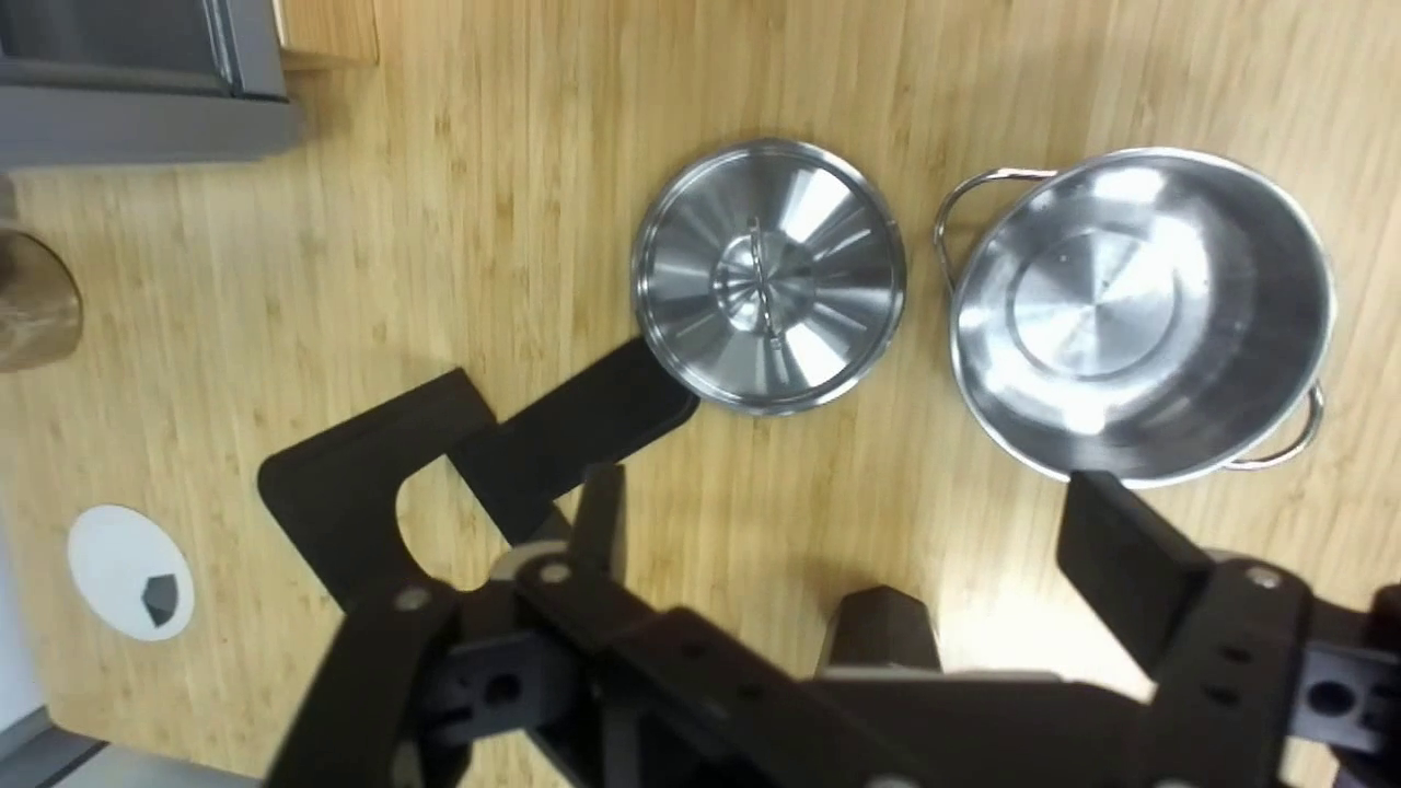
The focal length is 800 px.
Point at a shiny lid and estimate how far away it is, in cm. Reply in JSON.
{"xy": [805, 329], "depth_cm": 36.0}
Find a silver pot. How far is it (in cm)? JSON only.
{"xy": [1093, 437], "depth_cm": 31.9}
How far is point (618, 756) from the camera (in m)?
0.098
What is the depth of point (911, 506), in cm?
37.6
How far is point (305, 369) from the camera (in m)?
0.441
